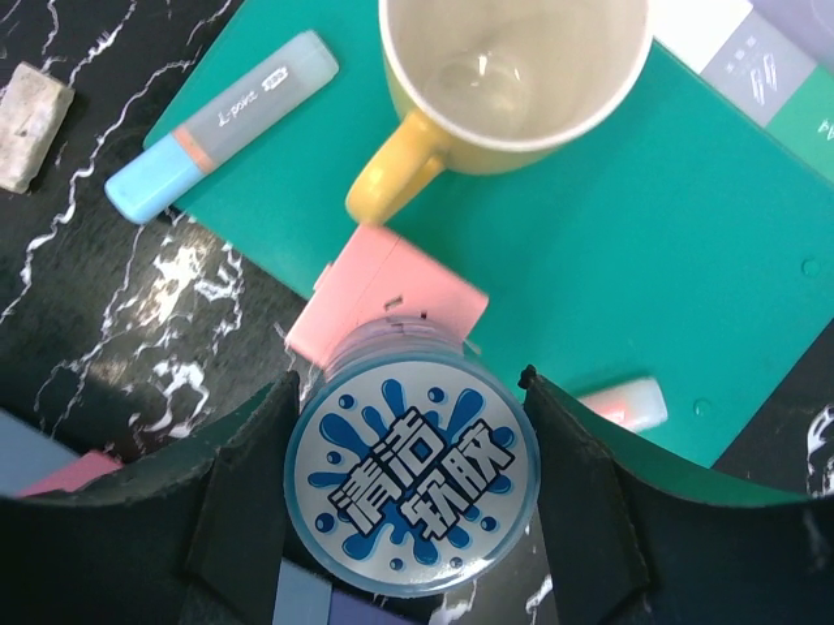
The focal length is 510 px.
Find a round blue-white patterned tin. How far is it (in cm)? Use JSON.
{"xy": [412, 472], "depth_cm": 12.4}
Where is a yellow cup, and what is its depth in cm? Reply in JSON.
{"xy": [497, 81], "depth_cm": 24.0}
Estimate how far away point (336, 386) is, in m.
0.120
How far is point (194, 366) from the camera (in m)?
0.257
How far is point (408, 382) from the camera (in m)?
0.121
